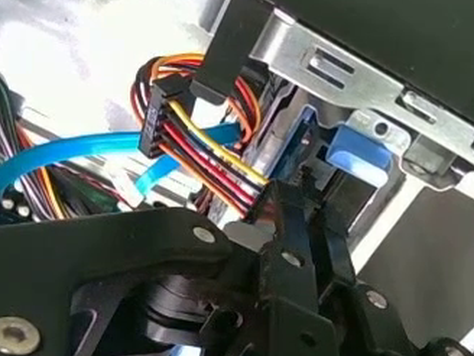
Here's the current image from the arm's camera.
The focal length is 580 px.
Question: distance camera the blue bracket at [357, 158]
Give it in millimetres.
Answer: 149 mm

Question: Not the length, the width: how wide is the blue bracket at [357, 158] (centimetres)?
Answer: 1.0 cm

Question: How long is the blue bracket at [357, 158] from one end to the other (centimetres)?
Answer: 1.7 cm

